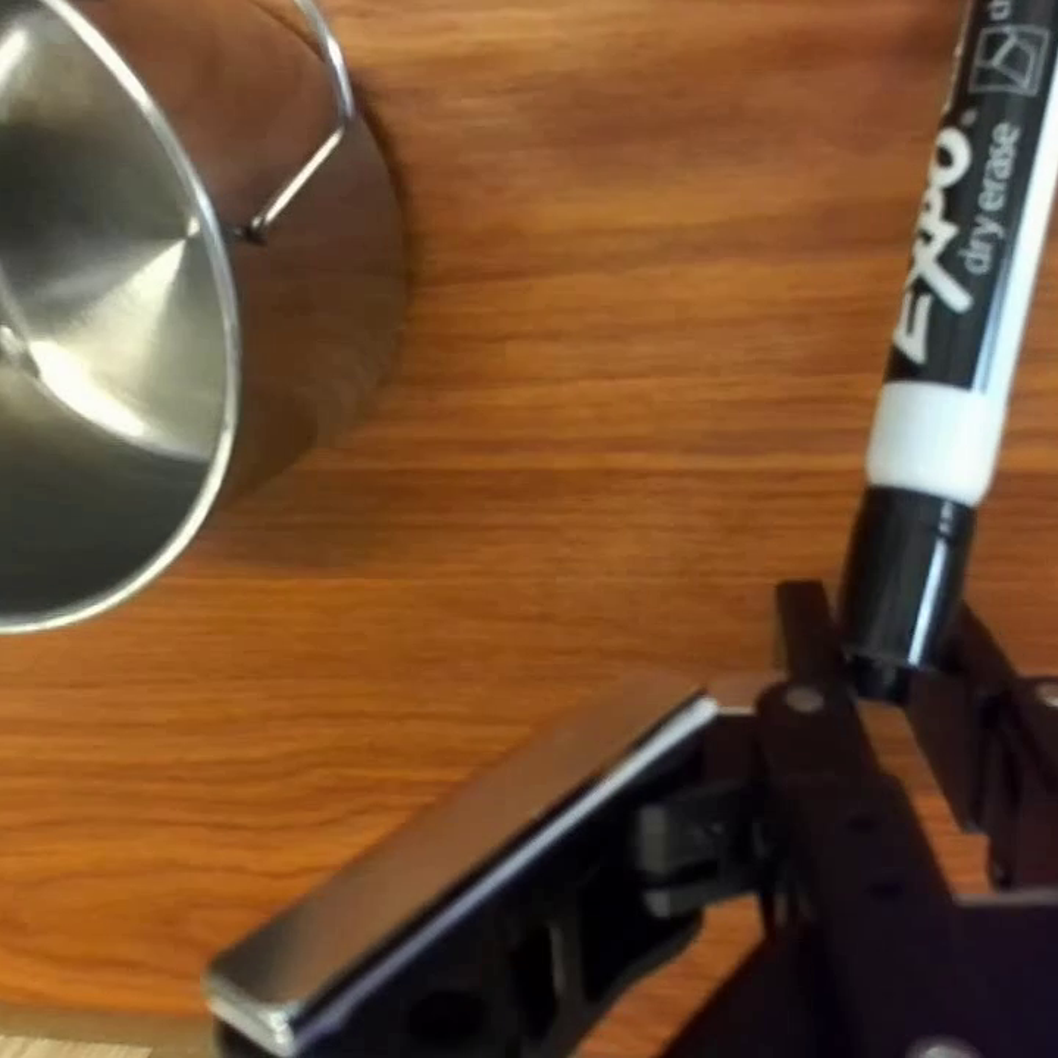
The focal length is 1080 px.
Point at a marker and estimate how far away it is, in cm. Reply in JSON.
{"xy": [997, 156], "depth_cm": 14.6}
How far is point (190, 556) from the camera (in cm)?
23.3
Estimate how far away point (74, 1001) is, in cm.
28.5
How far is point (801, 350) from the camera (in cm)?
19.8
